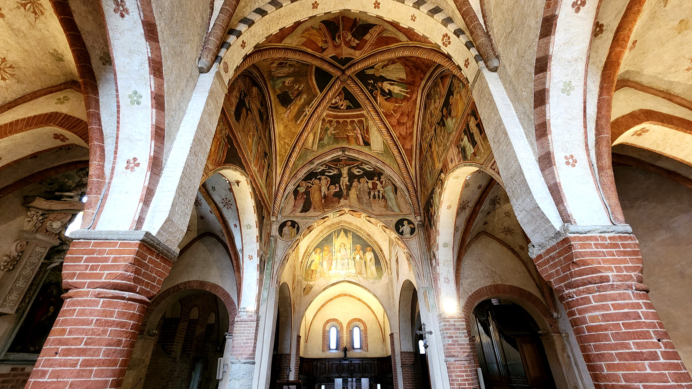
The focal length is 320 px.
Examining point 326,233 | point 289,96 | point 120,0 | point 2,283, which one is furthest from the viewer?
point 326,233

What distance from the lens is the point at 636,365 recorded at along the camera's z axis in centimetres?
238

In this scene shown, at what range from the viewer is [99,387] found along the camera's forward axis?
7.74 ft

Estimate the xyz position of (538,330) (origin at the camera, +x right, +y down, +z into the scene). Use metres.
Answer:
(5.62, 3.97, 9.36)

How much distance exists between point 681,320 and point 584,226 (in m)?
5.84

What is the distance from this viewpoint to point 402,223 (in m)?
9.59

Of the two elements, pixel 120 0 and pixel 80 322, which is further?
pixel 120 0

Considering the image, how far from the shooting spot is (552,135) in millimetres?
3286

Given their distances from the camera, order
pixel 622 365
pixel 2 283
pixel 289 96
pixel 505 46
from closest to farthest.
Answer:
pixel 622 365, pixel 505 46, pixel 2 283, pixel 289 96

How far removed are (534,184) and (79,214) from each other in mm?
7820

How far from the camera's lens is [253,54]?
5.86m

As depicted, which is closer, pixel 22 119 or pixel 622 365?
pixel 622 365

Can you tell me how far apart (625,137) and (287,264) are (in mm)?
10640

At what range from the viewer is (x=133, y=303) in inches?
106

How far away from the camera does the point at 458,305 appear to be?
7.83 m

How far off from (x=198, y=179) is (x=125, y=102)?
3.42 feet

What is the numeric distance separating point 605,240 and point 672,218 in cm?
566

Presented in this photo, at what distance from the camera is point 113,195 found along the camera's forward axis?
305 centimetres

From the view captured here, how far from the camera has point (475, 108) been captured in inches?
219

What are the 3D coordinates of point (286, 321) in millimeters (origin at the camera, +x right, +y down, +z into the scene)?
(-2453, 5207, 13246)

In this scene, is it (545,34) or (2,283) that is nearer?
(545,34)

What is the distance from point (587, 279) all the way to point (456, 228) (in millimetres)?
5403

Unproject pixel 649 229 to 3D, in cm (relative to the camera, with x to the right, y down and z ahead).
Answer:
(645, 75, 679)
